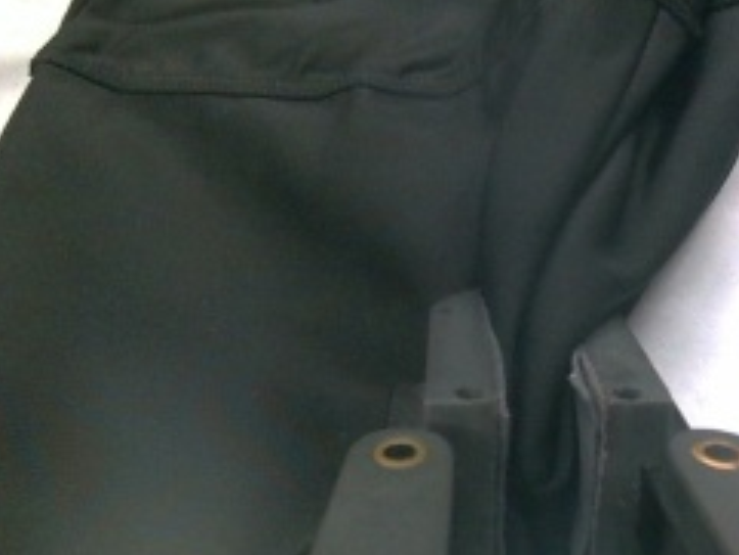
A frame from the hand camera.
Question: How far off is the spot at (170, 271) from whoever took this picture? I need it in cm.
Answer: 18.0 cm

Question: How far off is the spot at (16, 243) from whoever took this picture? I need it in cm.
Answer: 19.5 cm

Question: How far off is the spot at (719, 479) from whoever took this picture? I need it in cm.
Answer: 6.0 cm

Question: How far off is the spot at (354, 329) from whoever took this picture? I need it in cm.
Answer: 16.0 cm

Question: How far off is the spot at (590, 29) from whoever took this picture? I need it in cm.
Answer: 12.0 cm

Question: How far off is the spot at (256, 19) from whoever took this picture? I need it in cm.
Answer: 21.3 cm

